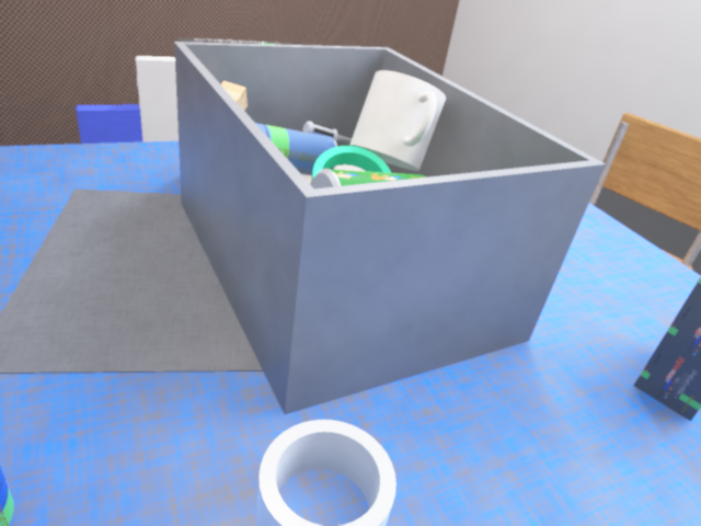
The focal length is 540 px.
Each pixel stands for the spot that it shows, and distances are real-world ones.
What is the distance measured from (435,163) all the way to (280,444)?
43.3cm

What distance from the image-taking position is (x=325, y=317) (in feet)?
1.424

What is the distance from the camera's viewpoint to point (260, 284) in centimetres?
48.5

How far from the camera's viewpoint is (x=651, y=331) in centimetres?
66.6

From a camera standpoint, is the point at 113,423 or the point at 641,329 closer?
the point at 113,423

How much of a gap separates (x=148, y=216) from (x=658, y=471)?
0.652 m

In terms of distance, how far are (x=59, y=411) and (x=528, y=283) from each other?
0.450 m

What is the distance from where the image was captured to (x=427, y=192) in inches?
16.07

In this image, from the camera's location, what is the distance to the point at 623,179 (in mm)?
1900

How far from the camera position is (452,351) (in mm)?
552

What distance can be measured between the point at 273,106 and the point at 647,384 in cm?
56.6

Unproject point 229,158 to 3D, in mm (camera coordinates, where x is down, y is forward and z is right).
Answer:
(-99, 509, -115)

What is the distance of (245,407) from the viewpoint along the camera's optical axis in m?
0.484

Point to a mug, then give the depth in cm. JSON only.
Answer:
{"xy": [399, 118], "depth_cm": 60.6}

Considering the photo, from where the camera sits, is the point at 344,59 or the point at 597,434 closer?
the point at 597,434

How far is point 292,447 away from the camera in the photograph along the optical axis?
40.9cm

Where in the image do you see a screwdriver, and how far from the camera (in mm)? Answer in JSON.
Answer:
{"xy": [324, 132], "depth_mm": 709}

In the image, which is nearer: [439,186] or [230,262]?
[439,186]

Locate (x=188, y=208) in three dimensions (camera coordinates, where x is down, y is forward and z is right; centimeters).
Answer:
(-7.3, 71.9, -21.7)
